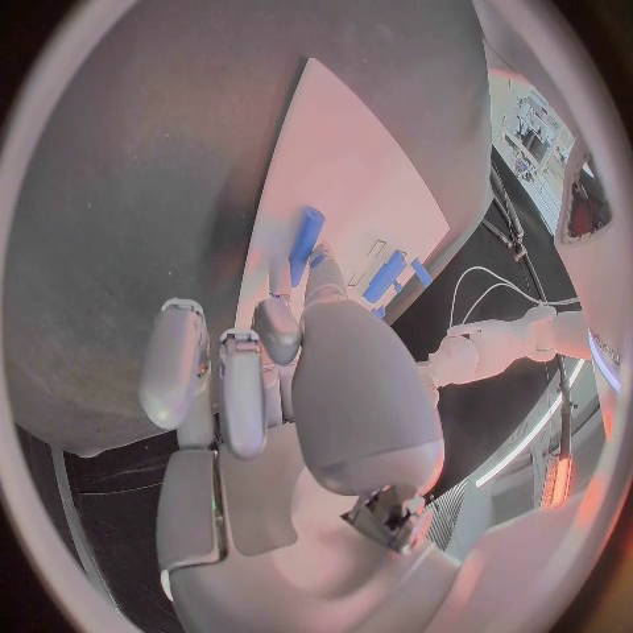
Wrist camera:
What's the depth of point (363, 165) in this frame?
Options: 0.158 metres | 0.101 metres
0.101 metres
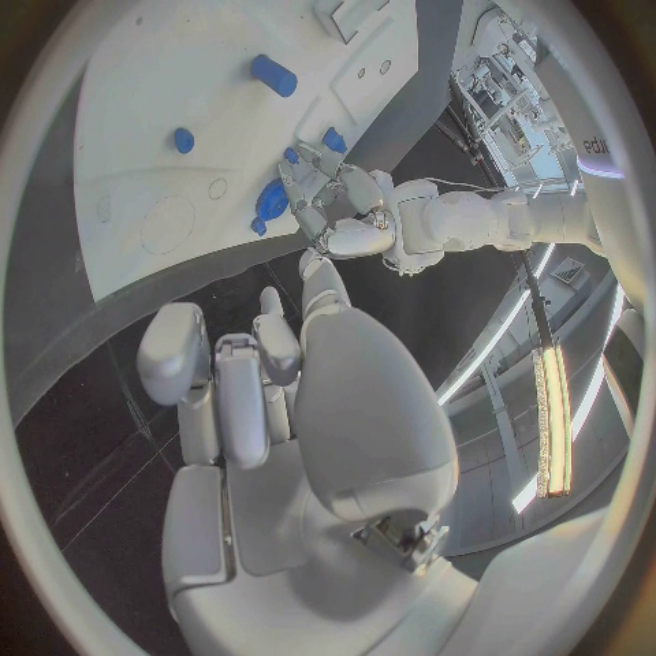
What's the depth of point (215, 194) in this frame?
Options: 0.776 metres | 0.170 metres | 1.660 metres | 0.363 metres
0.170 metres
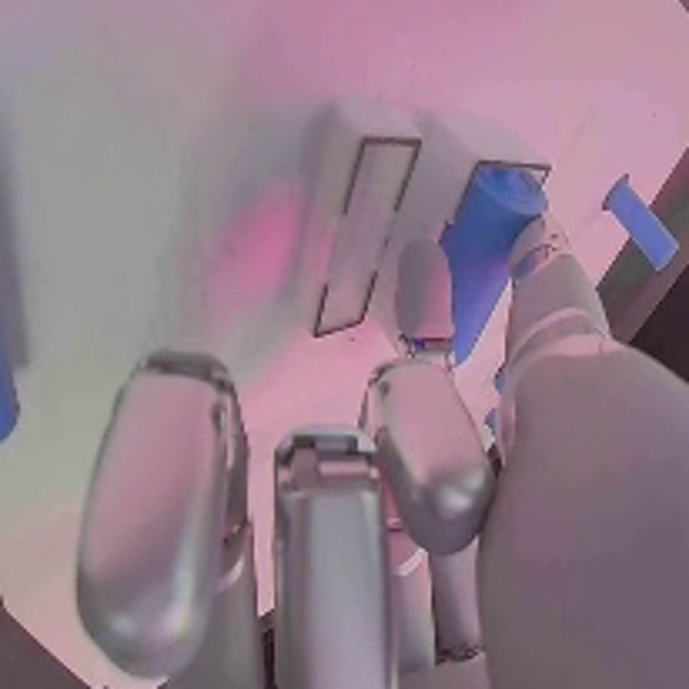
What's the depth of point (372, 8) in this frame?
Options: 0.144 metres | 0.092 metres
0.092 metres
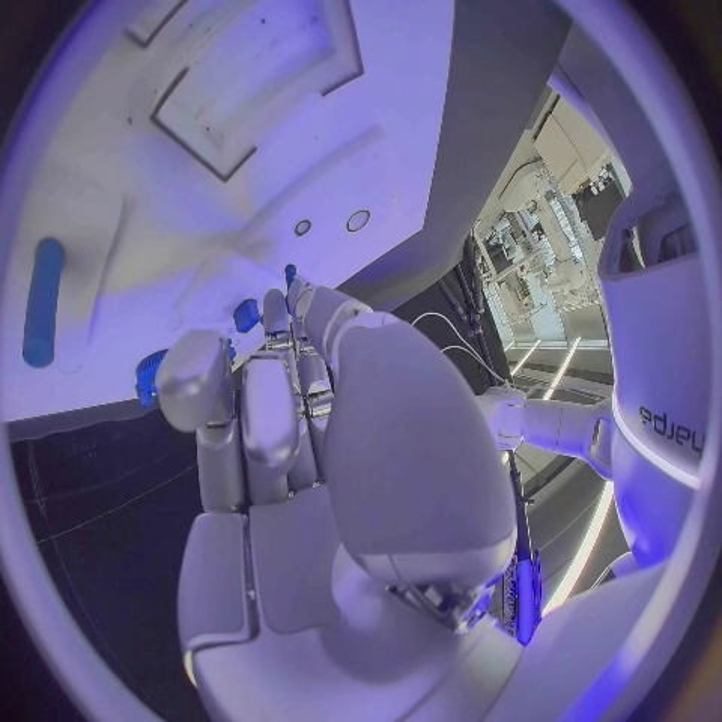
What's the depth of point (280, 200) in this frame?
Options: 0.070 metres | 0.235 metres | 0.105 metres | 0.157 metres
0.105 metres
